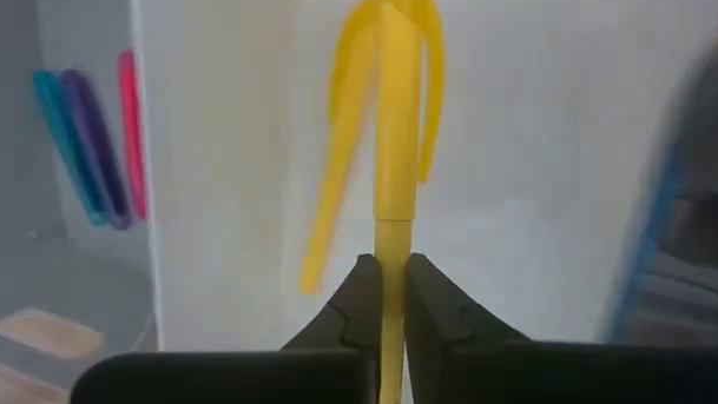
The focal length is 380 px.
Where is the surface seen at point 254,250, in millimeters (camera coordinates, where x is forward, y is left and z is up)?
(176, 49, -22)

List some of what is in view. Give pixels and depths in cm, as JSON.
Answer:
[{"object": "yellow marker", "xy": [392, 205], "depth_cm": 9.9}]

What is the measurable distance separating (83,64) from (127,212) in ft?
0.284

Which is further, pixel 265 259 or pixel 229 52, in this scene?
pixel 265 259

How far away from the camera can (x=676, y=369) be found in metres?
0.036

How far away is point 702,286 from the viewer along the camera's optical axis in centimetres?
15.2

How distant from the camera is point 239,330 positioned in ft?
0.568

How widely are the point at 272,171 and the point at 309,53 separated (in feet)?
0.183

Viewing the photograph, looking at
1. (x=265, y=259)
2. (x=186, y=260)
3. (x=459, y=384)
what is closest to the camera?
(x=459, y=384)

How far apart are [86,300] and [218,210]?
0.131 m

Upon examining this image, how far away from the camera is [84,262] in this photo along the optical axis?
0.789 feet

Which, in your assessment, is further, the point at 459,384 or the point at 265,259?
the point at 265,259

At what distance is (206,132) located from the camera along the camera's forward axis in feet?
0.435

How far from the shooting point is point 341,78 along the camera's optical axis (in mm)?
170

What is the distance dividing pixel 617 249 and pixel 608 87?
64 millimetres

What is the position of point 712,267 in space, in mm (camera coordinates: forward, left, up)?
(150, -137, -26)

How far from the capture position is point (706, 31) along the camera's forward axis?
0.133 m

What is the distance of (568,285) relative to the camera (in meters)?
0.165
